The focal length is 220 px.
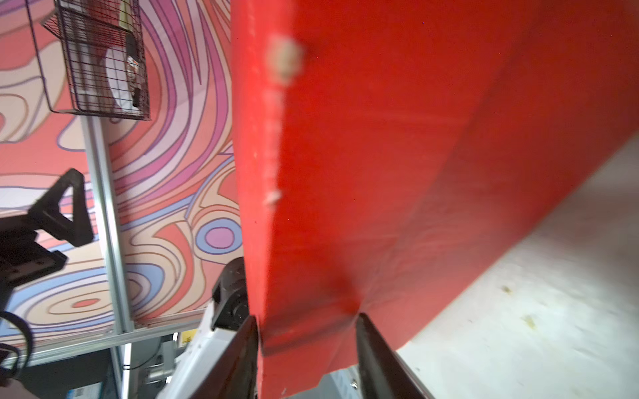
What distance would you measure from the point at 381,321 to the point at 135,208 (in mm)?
612

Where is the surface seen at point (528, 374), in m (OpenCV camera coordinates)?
(0.110, 0.082, 0.112)

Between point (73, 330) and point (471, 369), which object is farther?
point (73, 330)

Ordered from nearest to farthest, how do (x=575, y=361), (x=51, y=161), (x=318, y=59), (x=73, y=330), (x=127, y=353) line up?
(x=318, y=59) < (x=575, y=361) < (x=51, y=161) < (x=73, y=330) < (x=127, y=353)

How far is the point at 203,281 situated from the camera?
0.640m

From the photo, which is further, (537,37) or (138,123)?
(138,123)

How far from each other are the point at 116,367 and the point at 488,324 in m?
0.924

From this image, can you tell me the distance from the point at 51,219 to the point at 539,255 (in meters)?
0.417

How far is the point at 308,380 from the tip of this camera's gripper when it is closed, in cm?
7.0

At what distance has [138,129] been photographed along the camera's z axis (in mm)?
491

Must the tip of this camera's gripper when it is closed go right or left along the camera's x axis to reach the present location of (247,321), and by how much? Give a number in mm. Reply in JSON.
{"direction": "left", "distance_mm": 25}

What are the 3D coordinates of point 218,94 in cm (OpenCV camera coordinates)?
(-21.3, -23.2, 52.8)

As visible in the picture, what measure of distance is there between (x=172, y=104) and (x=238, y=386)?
575 millimetres

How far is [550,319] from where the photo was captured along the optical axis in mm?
105

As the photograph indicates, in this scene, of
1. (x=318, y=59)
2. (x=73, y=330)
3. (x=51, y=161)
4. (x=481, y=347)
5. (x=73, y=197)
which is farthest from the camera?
(x=73, y=330)

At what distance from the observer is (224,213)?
1.987 feet

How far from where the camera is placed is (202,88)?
0.515 metres

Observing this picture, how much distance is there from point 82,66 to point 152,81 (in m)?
0.109

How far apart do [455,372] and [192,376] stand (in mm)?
325

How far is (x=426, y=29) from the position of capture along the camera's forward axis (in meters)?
0.037

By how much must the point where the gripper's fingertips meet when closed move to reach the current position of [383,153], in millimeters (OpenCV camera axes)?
(15, -60, -47)

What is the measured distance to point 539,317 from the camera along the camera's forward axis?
10.8 cm

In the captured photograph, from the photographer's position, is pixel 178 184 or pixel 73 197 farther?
pixel 178 184

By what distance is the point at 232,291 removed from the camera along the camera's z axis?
0.298m

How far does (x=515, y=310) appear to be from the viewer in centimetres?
11.7

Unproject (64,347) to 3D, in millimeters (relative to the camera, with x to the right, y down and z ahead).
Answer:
(-583, 330, 532)

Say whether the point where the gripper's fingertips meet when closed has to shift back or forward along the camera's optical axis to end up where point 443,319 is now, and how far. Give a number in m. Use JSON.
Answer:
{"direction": "forward", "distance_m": 0.058}
